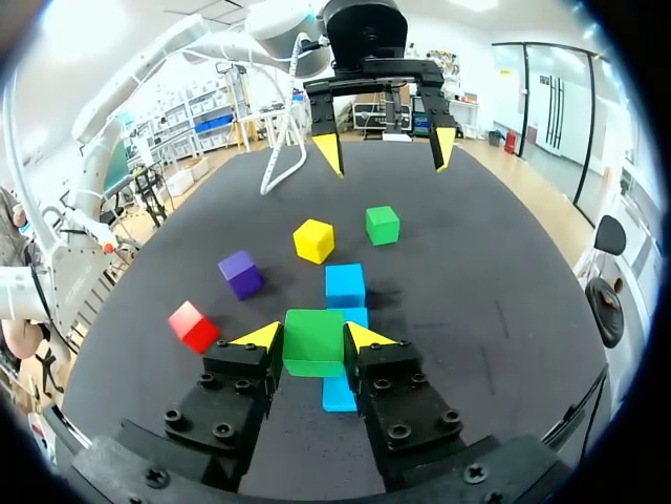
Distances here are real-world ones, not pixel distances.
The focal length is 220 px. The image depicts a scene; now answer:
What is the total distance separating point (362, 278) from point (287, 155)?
430 mm

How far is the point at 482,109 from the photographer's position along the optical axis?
3.010 metres

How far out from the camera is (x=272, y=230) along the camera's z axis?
0.283 metres

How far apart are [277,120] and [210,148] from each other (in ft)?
5.840

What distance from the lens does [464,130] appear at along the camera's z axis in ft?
10.632

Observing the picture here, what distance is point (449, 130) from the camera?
0.149m

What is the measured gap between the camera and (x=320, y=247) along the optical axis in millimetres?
220

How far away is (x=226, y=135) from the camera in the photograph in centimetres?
384.6

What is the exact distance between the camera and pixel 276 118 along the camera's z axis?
129.23 inches

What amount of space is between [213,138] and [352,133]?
284.8 centimetres

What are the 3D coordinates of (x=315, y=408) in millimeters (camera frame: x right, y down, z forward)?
(-4, 113, 122)

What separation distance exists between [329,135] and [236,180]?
330 mm

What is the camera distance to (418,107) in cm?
320.1

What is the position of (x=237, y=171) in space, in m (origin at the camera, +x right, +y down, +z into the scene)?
(-0.198, -0.172, 0.482)

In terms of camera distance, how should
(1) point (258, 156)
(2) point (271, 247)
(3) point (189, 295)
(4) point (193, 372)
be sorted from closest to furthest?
1. (4) point (193, 372)
2. (3) point (189, 295)
3. (2) point (271, 247)
4. (1) point (258, 156)

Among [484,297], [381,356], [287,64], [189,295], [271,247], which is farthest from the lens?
[287,64]

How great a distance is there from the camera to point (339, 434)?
0.106 metres

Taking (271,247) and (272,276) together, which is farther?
(271,247)

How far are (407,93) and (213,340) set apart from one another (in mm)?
4018

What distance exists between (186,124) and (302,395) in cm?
527.8

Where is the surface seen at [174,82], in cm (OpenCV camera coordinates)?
(-309.3, -342.3, 295.0)

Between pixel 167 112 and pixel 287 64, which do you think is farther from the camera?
pixel 167 112

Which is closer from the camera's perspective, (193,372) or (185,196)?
(193,372)
